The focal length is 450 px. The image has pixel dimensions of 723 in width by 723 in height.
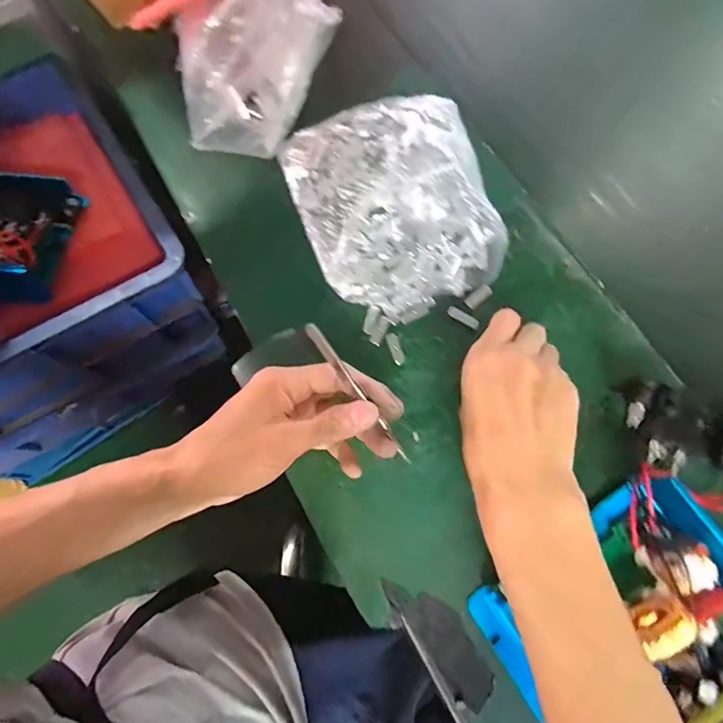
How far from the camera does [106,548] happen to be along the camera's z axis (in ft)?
0.924

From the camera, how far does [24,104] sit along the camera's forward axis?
66.7 cm

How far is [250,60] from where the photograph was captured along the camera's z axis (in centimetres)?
39.0

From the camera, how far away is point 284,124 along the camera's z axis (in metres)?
0.420

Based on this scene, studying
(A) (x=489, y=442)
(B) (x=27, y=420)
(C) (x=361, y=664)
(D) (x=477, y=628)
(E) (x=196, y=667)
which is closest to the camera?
(A) (x=489, y=442)

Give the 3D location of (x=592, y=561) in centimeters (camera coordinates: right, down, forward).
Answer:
(11.5, 10.0, 22.4)

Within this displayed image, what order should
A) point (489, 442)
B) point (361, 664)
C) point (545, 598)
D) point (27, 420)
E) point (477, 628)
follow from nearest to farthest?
point (545, 598), point (489, 442), point (477, 628), point (361, 664), point (27, 420)

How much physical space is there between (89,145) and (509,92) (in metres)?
0.960

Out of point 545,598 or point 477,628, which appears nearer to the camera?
point 545,598

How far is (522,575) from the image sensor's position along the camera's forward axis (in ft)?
0.752

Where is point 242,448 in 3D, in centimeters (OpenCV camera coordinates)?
(-7.1, 5.2, 26.9)

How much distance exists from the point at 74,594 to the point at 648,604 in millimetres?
500

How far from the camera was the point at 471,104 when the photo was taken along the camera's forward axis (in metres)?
1.169

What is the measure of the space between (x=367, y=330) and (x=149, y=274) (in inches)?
13.20

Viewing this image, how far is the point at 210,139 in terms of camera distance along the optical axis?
37.3 centimetres

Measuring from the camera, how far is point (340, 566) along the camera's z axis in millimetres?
332

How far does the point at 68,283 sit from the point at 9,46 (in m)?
0.328

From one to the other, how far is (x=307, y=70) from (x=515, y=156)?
0.968 m

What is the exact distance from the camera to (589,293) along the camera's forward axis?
1.206 feet

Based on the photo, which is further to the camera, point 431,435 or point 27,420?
point 27,420

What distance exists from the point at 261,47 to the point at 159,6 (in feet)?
0.275

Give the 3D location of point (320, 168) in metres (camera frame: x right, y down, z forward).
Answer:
(-0.036, -0.172, 0.400)

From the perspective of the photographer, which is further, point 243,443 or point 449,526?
point 449,526
